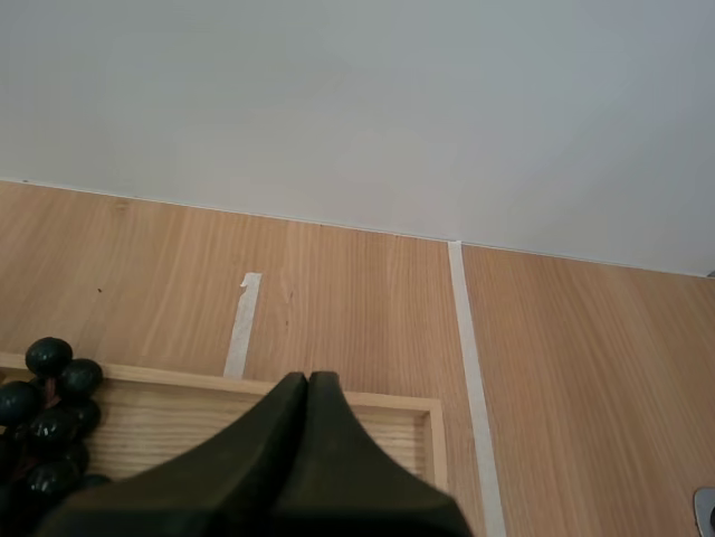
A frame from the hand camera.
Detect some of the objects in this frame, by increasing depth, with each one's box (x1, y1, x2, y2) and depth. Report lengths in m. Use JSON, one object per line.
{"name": "dark grape bunch", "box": [0, 338, 111, 537], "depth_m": 0.202}
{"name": "wooden tray", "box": [0, 352, 448, 490], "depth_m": 0.244}

